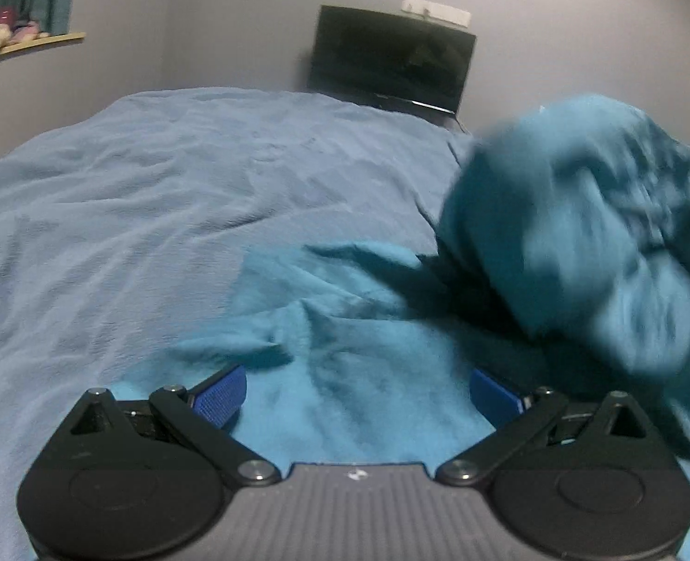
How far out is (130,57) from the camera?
5.204ft

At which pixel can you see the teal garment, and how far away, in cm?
(348, 348), 21.2 cm

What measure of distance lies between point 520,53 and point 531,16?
0.855 feet

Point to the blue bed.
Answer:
(163,199)

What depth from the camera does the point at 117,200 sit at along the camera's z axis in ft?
1.106

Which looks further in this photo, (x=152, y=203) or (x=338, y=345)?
(x=152, y=203)

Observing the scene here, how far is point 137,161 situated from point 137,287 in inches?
12.94

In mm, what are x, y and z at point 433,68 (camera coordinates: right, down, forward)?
(431, -1054, 1436)

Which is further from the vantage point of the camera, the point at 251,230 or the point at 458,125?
the point at 458,125

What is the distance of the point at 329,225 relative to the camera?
0.362 meters

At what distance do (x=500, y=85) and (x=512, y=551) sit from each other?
2.001 metres

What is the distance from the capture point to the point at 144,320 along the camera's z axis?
21.2 centimetres

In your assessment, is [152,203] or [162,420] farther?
[152,203]

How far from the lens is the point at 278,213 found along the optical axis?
0.360 meters

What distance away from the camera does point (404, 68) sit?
4.836 feet

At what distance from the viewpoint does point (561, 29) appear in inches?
47.77

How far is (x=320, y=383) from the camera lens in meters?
0.198

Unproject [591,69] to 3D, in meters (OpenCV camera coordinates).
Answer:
(1.358, -1.191, 1.274)

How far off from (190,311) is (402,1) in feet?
6.459
